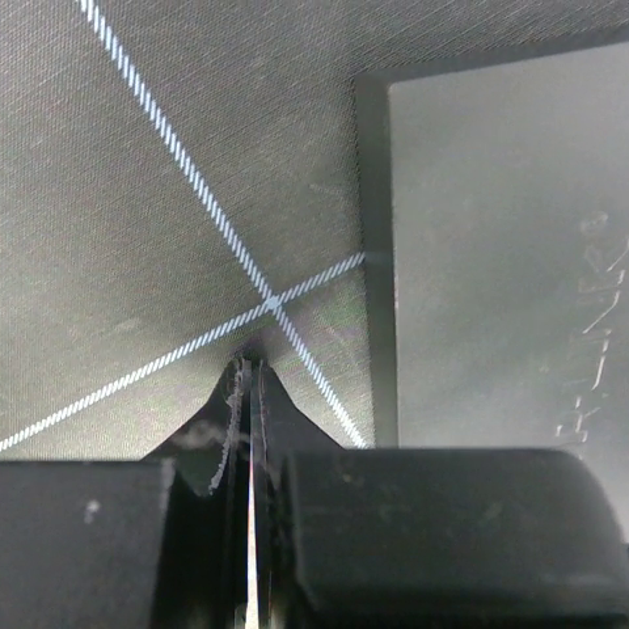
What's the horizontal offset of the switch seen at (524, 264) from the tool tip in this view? right 63 millimeters
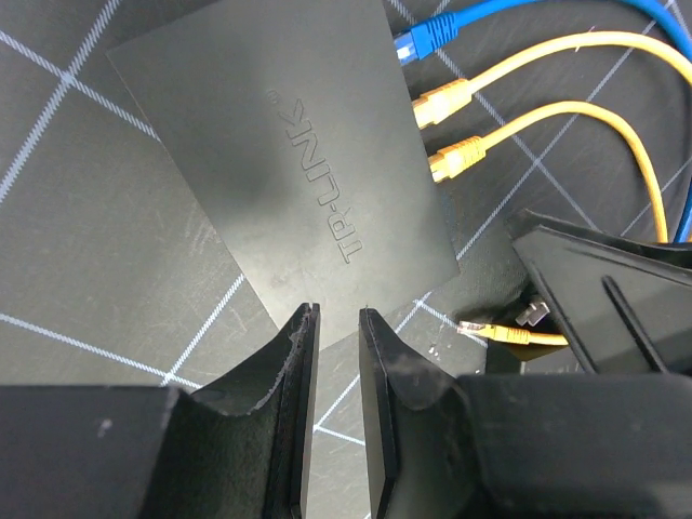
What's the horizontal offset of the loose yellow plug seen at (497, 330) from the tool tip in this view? right 99 millimeters
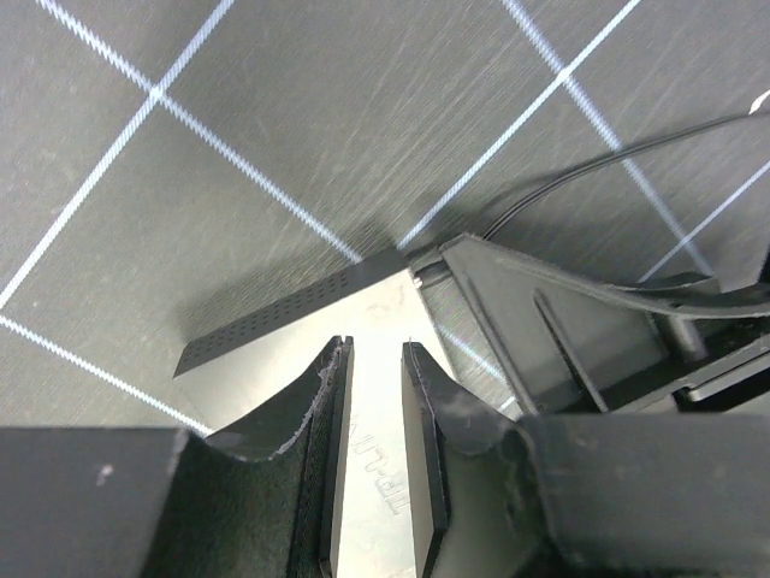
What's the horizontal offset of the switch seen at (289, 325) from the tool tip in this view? left 33 millimeters
